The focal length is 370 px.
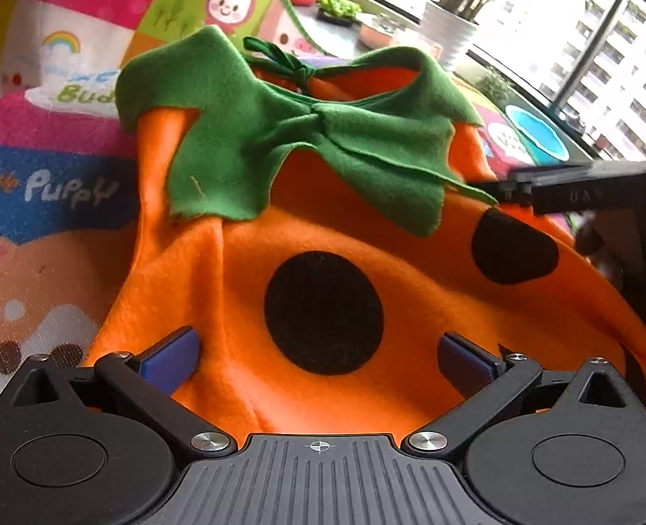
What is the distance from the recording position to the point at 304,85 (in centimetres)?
24.0

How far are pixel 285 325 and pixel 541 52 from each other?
84.18 inches

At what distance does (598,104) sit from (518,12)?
0.657 metres

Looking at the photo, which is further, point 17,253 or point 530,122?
point 530,122

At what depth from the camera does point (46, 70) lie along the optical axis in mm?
326

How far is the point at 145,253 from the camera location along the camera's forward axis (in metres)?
0.148

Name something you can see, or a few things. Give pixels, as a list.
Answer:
- orange pumpkin costume [416, 339]

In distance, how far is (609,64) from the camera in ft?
4.127

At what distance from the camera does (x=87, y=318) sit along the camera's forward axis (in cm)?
14.6

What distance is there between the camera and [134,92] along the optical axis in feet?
0.567

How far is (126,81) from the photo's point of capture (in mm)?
173

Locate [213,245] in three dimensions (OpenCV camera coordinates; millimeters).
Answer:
(-48, -7, 158)

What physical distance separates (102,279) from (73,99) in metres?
0.157

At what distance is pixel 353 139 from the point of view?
0.198m

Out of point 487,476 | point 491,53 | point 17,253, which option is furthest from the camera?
point 491,53

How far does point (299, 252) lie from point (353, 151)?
0.064 meters

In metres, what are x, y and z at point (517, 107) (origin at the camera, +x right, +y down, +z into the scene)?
(0.965, -0.751, 1.523)

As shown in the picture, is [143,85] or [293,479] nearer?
[293,479]
